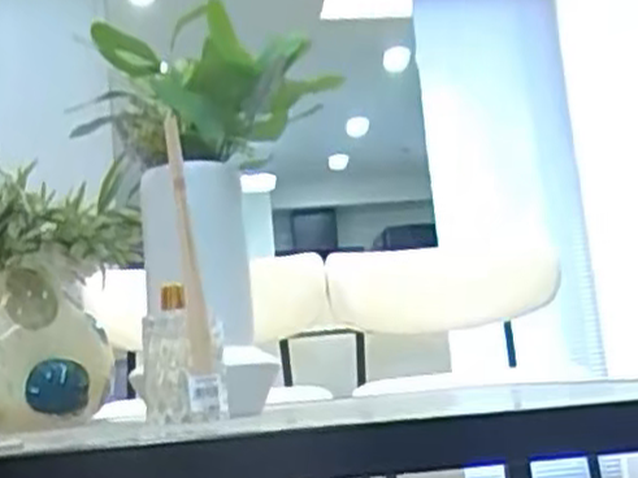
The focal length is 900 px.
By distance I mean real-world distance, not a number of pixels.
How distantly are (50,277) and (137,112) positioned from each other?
0.691ft

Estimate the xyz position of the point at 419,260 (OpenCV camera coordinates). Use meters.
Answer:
(0.256, 0.055, 2.329)

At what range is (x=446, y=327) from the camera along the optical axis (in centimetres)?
228.5

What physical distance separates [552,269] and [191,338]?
1.734 meters

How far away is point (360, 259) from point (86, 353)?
50.47 inches

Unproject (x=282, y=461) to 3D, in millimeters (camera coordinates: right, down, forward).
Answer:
(-18, 107, 435)

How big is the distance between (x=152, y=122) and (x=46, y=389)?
0.285 metres

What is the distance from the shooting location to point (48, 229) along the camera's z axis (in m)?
0.892

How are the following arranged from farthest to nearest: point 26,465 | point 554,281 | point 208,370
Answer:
point 554,281
point 208,370
point 26,465

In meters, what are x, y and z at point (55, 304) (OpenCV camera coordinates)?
(-0.262, 0.065, 0.890)

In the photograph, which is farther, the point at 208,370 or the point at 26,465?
the point at 208,370

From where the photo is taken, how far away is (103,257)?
3.047 feet

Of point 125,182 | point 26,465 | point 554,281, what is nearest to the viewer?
point 26,465

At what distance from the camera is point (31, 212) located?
90.1 centimetres

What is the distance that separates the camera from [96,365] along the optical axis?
3.258 ft

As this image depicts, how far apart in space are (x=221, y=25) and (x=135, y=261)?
0.274 meters

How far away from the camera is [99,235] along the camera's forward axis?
3.054 ft

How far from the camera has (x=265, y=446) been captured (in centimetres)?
42.7

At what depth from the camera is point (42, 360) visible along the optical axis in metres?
0.879

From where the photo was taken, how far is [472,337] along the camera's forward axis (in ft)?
7.554

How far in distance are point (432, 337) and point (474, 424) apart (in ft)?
6.055

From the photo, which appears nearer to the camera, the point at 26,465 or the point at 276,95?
the point at 26,465

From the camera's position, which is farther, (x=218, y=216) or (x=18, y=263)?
(x=18, y=263)
